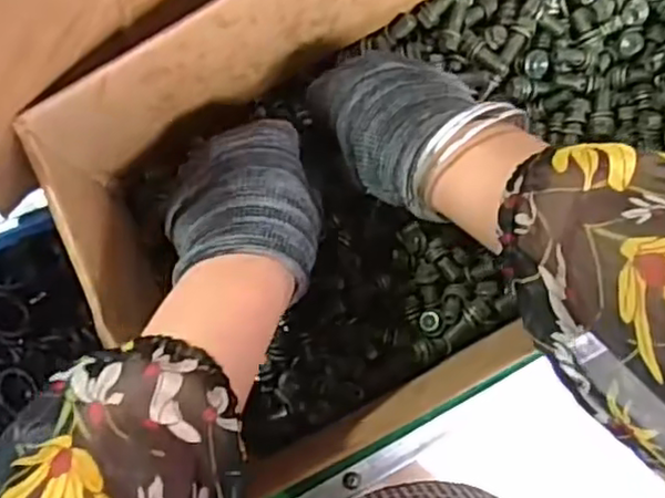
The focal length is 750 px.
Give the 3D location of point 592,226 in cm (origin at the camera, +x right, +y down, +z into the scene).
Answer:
(10.1, -0.8, 29.2)

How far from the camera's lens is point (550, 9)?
473 millimetres

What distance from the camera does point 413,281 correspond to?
0.45 meters

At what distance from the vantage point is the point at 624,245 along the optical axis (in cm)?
28.2

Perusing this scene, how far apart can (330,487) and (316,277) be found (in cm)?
15.0

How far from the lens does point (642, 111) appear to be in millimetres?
454

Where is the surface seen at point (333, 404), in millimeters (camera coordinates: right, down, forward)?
(0, 89, 420)

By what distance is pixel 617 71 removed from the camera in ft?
1.54

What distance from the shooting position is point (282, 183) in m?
0.37

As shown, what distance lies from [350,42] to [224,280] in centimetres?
20.3

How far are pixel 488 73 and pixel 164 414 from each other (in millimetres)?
300

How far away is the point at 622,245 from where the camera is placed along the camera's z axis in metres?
0.28

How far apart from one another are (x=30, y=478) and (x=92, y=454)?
22 millimetres

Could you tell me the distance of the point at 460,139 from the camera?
0.33 meters

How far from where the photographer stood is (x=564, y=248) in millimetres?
298

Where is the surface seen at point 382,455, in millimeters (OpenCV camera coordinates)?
(34, 139, 494)
